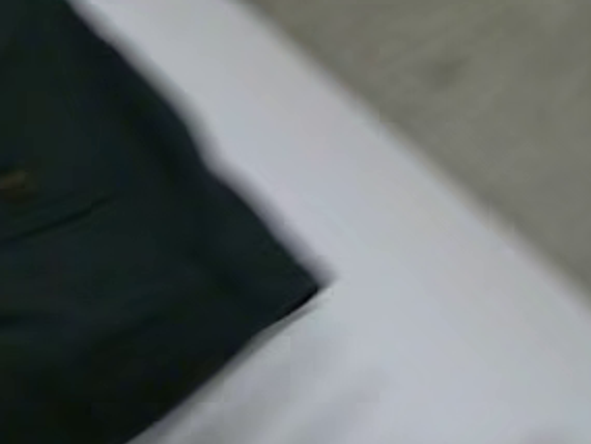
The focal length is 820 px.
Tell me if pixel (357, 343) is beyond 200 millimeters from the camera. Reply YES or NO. YES.
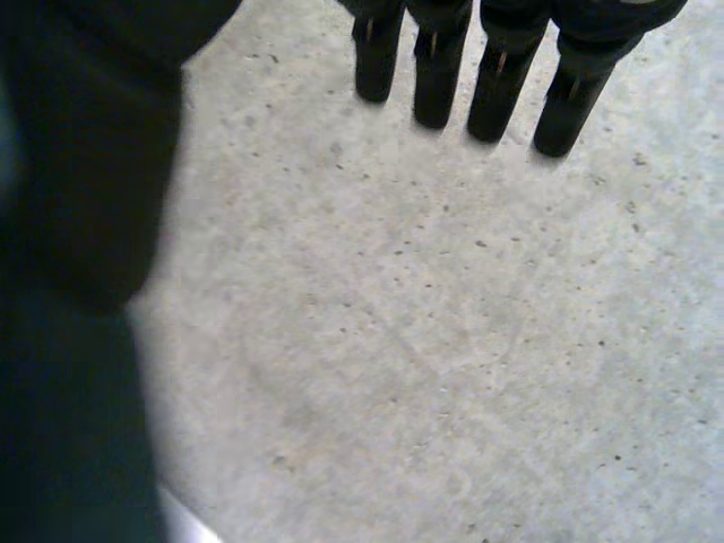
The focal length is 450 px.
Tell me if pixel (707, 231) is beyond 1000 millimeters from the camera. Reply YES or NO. NO.
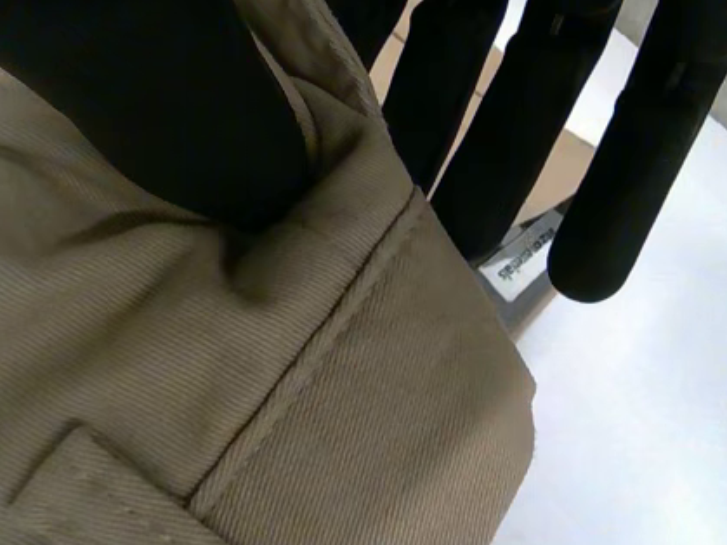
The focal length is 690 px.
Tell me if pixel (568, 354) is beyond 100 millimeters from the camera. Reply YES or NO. YES.
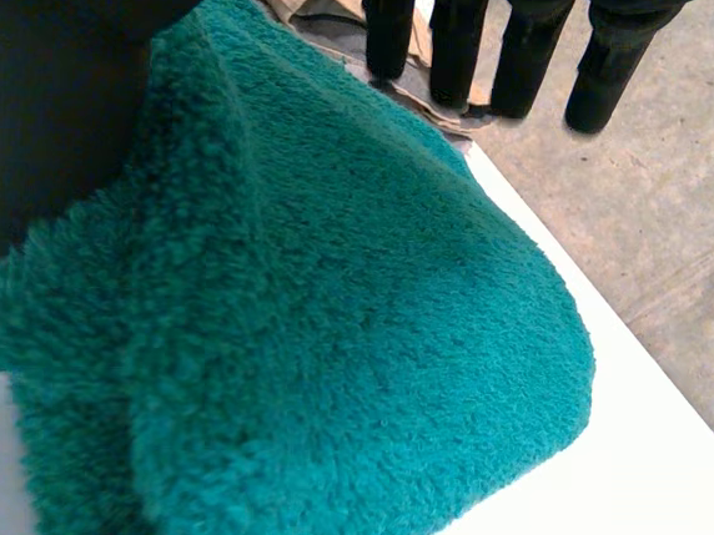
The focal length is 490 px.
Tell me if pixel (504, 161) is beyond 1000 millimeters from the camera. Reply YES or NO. NO.
